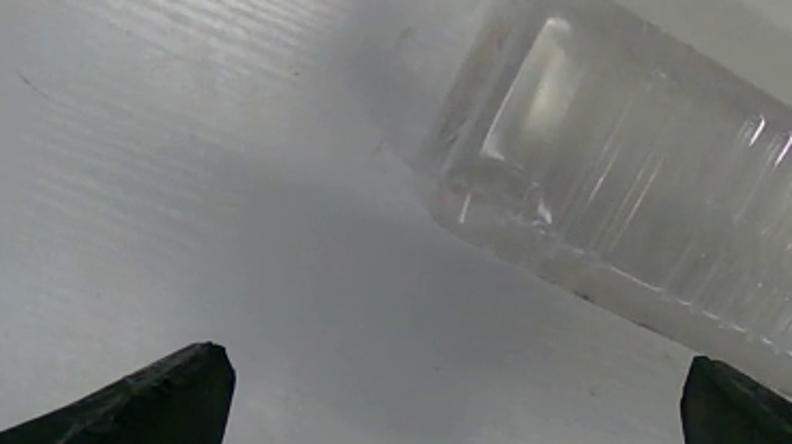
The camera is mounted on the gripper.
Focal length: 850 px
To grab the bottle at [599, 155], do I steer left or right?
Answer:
right
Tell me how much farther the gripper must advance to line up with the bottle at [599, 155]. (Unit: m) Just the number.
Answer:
0.150
